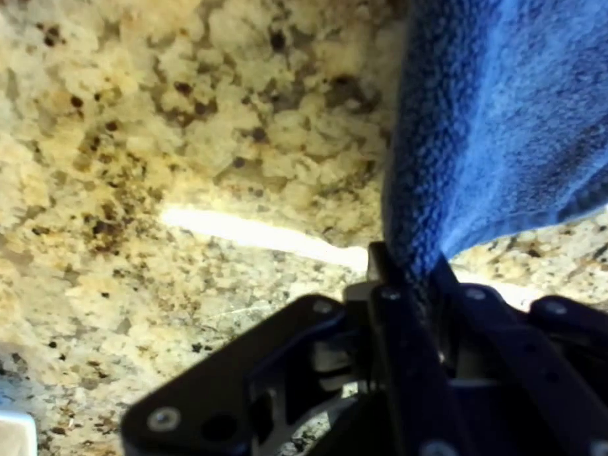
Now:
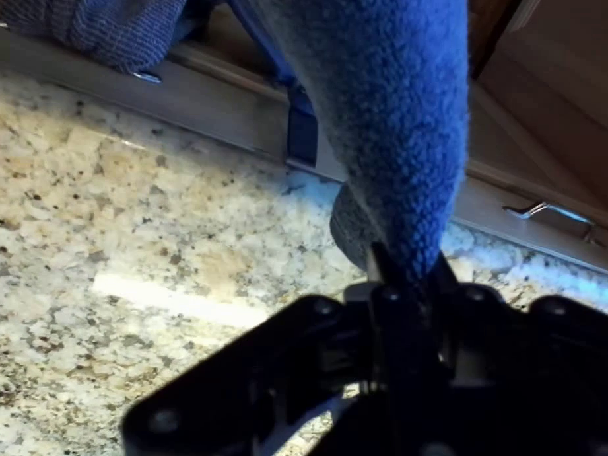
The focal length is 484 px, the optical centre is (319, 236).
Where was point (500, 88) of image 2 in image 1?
out of view
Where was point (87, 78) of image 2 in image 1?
out of view
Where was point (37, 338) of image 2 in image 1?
[171, 89]
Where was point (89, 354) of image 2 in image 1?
[260, 130]
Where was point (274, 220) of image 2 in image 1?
out of view
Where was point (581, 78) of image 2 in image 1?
out of view
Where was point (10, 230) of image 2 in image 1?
out of view
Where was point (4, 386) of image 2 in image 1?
[106, 209]
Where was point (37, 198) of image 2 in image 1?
out of view
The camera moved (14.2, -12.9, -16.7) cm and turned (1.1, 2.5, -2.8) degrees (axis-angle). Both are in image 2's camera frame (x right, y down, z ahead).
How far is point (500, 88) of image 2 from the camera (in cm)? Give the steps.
Match in image 1: out of view, so can't triangulate
Estimated depth ~ 98.3 cm
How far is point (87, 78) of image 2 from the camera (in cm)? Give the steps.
Match in image 1: out of view, so can't triangulate
Estimated depth ~ 32.5 cm
